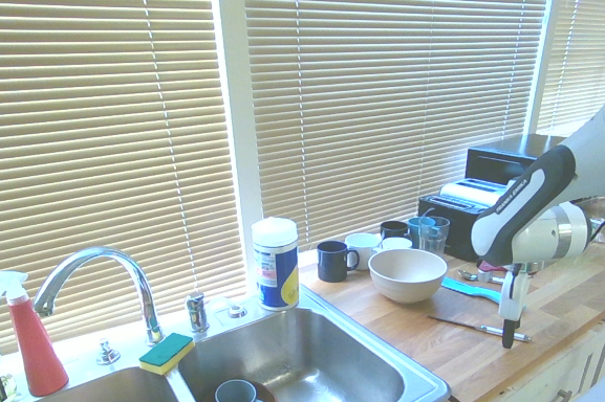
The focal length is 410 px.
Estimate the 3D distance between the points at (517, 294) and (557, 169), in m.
0.30
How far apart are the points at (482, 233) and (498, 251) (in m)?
0.04
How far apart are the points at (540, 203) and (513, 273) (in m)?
0.22
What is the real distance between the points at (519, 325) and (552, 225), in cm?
33.4
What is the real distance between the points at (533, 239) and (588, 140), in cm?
19.6
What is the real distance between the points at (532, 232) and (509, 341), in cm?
28.8
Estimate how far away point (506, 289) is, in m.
0.76
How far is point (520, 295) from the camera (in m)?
0.75
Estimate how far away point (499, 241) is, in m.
0.65
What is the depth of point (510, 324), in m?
0.82
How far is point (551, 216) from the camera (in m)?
0.66
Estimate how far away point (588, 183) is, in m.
0.51
